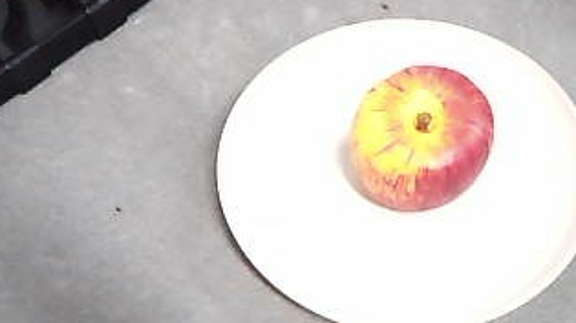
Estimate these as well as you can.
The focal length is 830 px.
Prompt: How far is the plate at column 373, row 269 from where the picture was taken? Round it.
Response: Maybe 0.45m.

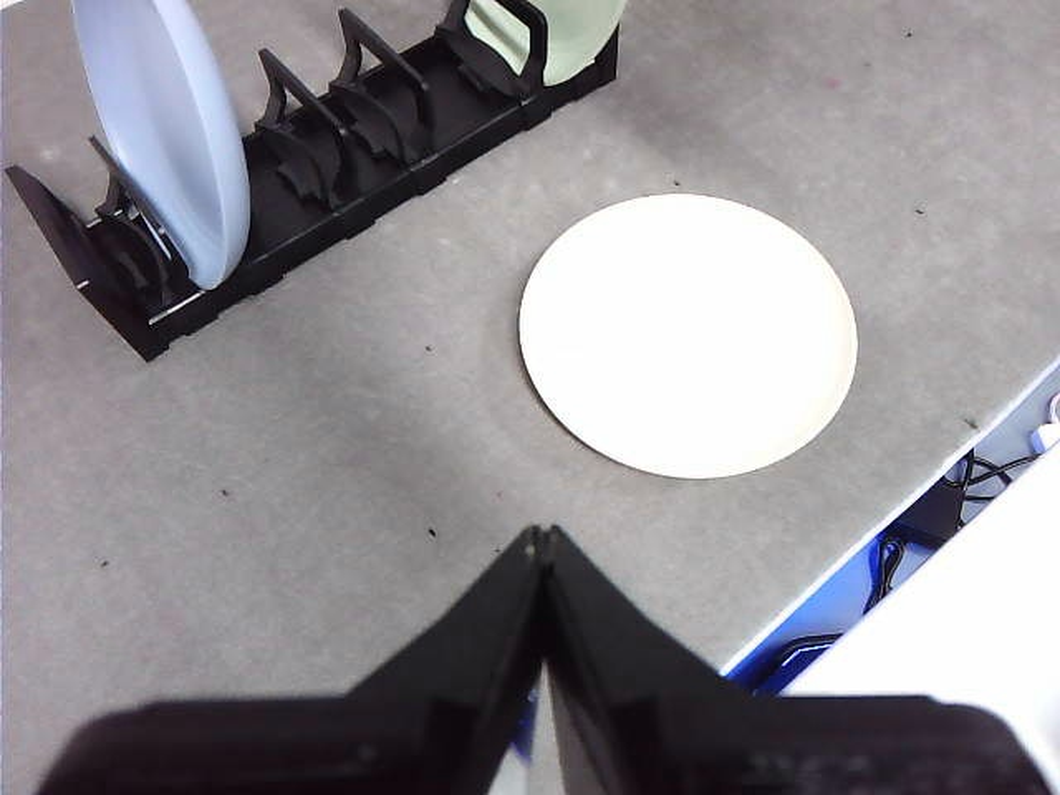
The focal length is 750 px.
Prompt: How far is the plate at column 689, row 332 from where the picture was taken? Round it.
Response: Maybe 0.48m.

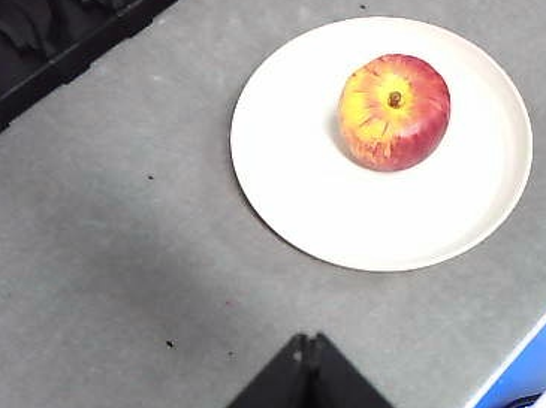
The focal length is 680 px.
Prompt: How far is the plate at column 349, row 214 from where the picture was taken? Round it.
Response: Maybe 0.45m.

